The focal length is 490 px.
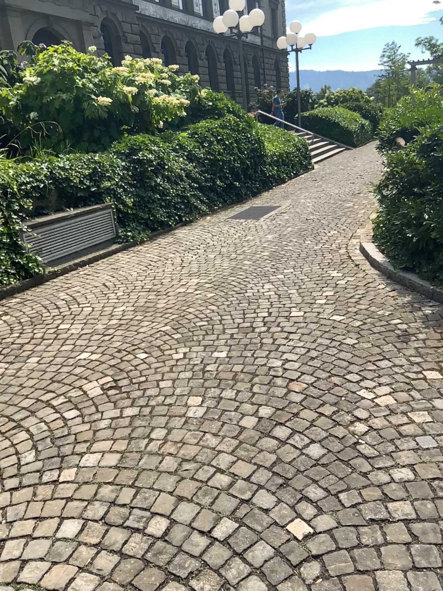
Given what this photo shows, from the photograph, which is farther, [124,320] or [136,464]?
[124,320]

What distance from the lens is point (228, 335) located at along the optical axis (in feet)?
11.8

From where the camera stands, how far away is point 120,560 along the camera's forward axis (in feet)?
5.85

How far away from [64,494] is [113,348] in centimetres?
152

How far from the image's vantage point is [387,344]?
10.6 ft

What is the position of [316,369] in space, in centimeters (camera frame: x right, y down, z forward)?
(58, 49, 298)

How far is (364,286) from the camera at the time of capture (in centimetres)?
433

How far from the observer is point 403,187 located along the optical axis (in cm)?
466

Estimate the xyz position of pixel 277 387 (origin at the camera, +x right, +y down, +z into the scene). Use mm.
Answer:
(322, 564, 2811)

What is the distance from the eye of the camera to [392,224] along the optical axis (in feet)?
15.1

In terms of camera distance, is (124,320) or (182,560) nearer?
(182,560)

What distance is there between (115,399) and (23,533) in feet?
3.21

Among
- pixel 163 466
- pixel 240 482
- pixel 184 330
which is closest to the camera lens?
pixel 240 482

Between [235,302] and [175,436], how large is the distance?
6.43 feet

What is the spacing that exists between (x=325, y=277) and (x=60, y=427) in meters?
2.88

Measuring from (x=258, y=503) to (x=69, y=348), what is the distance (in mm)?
2166

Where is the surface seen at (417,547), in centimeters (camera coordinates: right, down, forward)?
(69, 90, 171)

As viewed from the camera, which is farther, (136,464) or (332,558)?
(136,464)

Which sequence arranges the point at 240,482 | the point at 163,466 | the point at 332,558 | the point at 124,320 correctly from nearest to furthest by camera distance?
1. the point at 332,558
2. the point at 240,482
3. the point at 163,466
4. the point at 124,320

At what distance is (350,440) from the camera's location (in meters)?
2.29

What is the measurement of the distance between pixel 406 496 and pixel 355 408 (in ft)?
2.10

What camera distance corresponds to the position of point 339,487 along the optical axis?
2.01m

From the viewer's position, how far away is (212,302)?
4.38m
